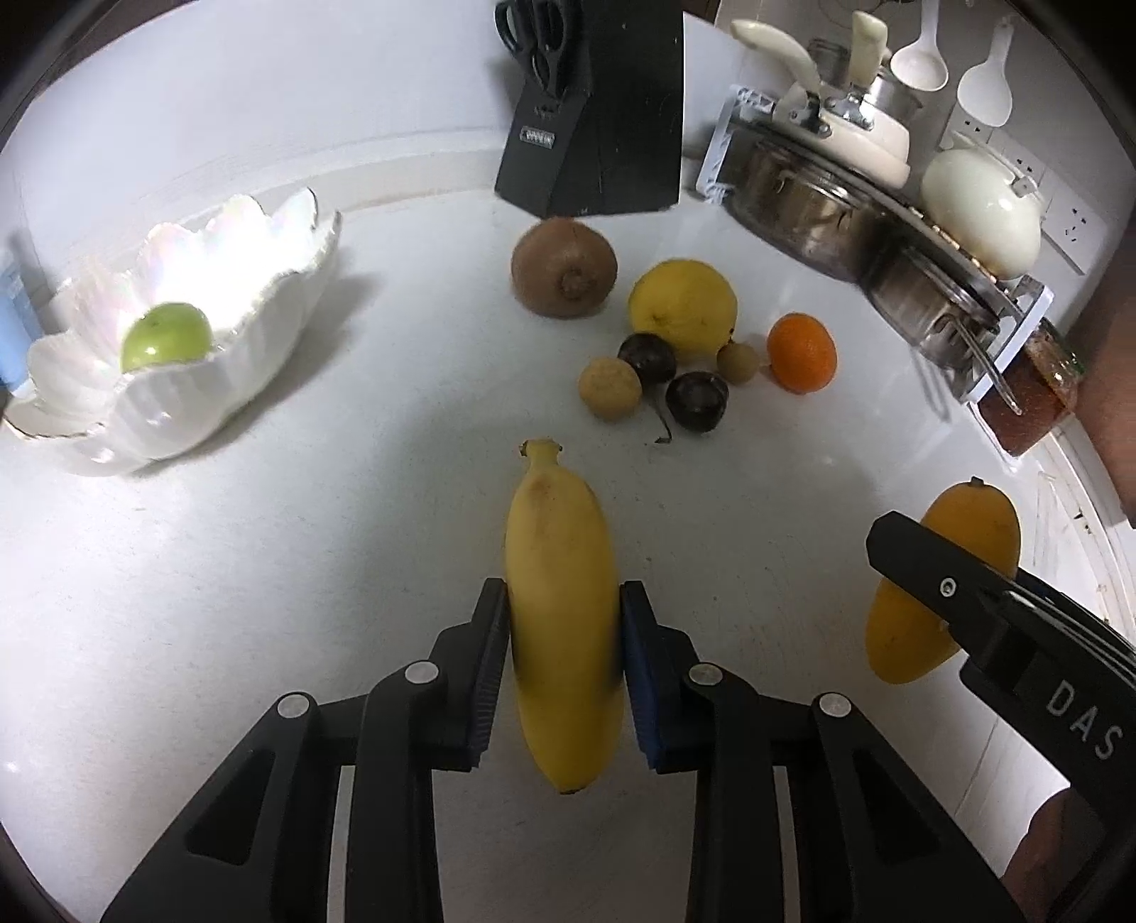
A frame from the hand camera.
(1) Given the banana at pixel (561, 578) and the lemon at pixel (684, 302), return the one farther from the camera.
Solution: the lemon
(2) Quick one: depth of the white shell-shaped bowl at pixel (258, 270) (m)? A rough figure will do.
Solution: 0.18 m
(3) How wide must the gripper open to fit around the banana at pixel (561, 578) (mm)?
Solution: 26 mm
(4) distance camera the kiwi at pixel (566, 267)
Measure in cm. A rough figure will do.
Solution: 20 cm
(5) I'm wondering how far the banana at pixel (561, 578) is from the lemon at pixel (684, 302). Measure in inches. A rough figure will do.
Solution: 6 in
